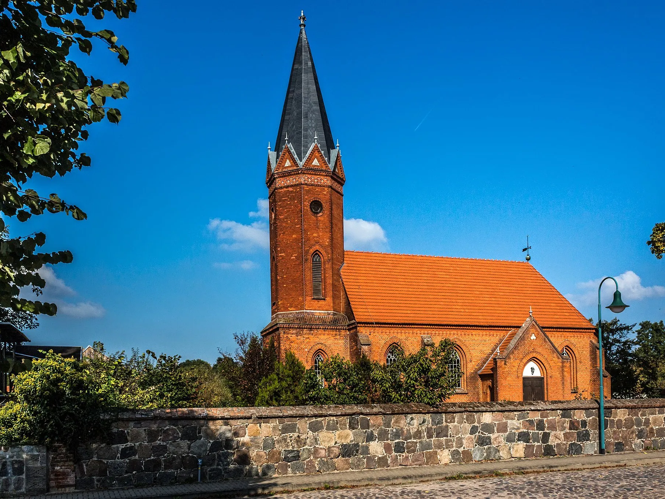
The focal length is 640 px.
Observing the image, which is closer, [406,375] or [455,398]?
[406,375]

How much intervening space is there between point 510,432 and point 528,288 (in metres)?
23.2

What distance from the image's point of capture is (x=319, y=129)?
34.3m

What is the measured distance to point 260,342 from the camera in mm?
28842

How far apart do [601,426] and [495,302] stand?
19235mm

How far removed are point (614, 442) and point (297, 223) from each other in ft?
64.1

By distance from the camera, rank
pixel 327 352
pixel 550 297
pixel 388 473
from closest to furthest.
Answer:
1. pixel 388 473
2. pixel 327 352
3. pixel 550 297

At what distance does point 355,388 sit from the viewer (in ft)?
65.5

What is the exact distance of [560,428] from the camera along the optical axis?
1692 centimetres

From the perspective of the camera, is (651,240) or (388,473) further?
(651,240)

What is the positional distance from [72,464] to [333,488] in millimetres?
5025

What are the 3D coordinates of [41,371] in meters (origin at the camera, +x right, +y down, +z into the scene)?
(-5.72, 2.40, 12.77)

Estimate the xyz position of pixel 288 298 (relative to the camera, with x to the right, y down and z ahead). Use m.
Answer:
(-2.24, 2.48, 32.65)

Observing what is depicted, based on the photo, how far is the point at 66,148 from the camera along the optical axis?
632cm

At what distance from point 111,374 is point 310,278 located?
15.8 m

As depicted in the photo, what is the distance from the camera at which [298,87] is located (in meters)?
34.7

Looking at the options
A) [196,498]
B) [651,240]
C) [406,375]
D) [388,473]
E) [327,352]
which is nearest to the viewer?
[196,498]

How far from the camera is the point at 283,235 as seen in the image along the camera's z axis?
33219 mm

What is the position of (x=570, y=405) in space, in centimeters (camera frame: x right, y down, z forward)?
(640, 418, 1715)

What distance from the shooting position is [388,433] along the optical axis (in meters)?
14.9

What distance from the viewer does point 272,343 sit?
31.4 meters

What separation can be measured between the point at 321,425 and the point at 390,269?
22.1 meters

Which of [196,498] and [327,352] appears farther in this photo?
[327,352]
